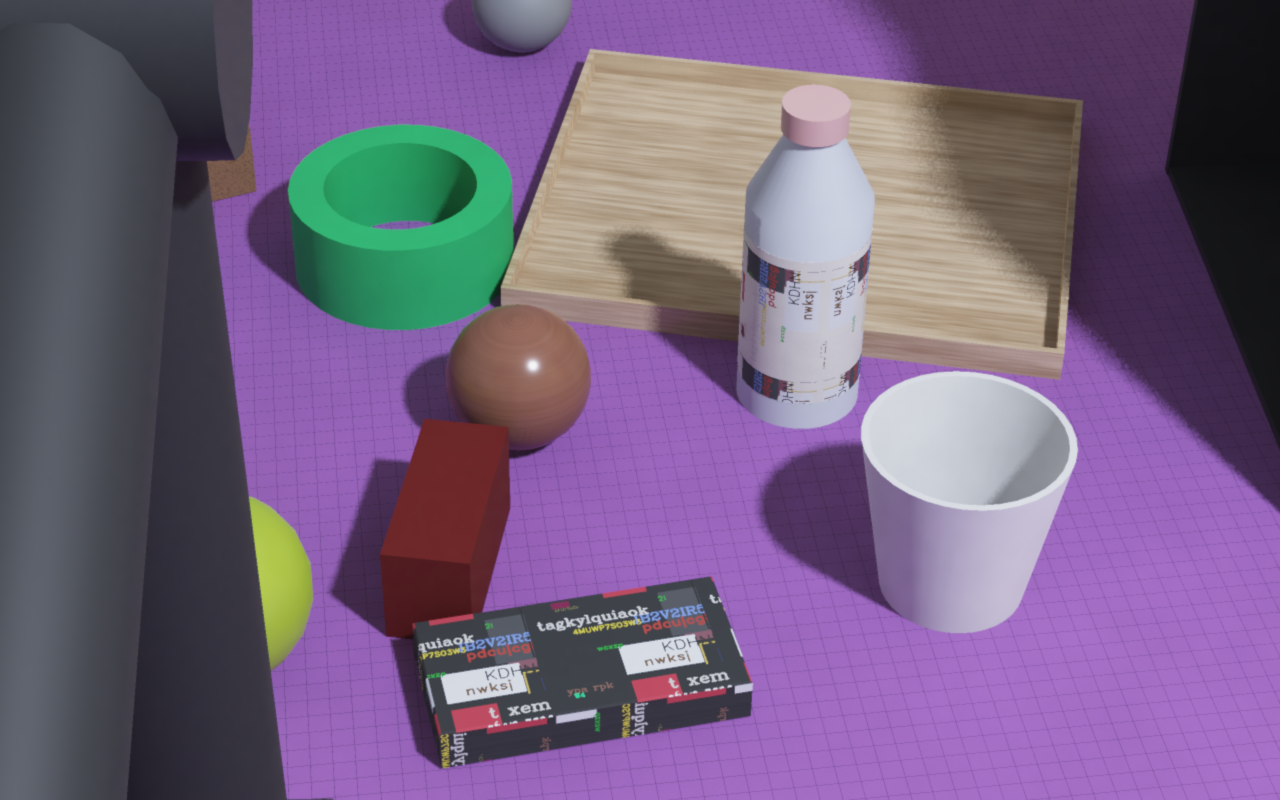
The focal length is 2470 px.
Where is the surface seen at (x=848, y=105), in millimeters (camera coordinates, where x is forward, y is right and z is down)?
(1073, 91, -128)

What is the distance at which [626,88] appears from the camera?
1.377m

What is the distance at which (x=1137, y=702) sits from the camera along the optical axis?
1.019m

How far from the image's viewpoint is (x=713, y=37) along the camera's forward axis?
4.681 ft

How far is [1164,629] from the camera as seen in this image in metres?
1.053

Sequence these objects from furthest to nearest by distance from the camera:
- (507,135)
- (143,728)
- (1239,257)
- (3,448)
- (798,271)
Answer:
(507,135) > (1239,257) > (798,271) > (143,728) > (3,448)

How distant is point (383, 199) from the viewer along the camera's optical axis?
1.269m

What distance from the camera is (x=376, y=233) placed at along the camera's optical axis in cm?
118.9

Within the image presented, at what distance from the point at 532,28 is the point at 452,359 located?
1.073ft

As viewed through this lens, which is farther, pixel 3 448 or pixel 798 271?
pixel 798 271

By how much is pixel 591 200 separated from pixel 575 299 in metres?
0.102

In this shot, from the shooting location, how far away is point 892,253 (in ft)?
4.127

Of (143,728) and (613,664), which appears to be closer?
(143,728)

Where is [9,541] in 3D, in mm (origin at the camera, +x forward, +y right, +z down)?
(449, -115, 26)

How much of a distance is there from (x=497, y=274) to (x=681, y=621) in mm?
267

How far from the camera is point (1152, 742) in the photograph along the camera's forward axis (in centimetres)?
100.2

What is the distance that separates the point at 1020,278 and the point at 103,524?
0.838 m
